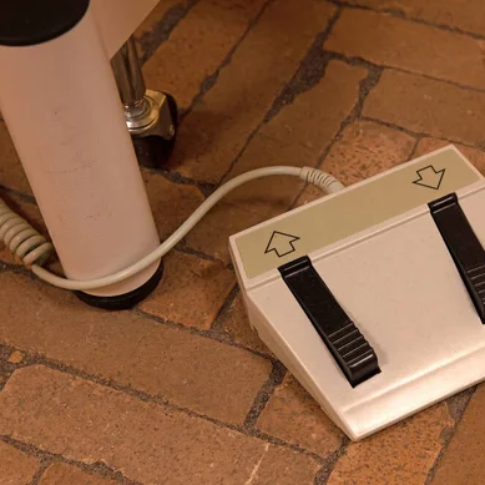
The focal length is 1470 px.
Query: Roughly how far is the red brick tile @ column 121, row 348 from the tan plastic housing @ column 390, row 292 in the actual scene? (Unit: centimeters) Return JSON.
Result: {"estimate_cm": 19.1}
Query: Need depth of the foot pedal switch @ column 331, row 321 from the camera. (Unit: centimeters) Return JSON.
Result: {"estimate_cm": 95.6}
Query: How much distance separates the camera from the pole base foot @ column 125, row 297? (Unit: centimeters) Return JSON.
Result: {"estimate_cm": 102.0}
Query: what is distance of the tan plastic housing @ column 390, row 292 to the camera
(Unit: centimeters) Return JSON.
Result: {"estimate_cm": 97.4}
Query: Say whether the red brick tile @ column 121, row 348 is located less than 70 centimetres from the camera that shot this. Return JSON.
Result: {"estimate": false}
Query: does the beige top panel @ column 353, row 210 sit further than 200 centimetres away from the lens
Return JSON.
Result: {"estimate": false}
